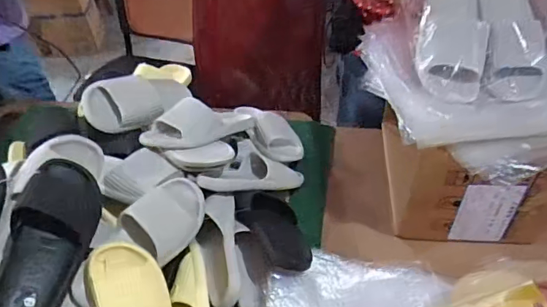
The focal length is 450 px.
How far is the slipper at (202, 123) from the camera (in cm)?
92.2
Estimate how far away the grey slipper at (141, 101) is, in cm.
100.1
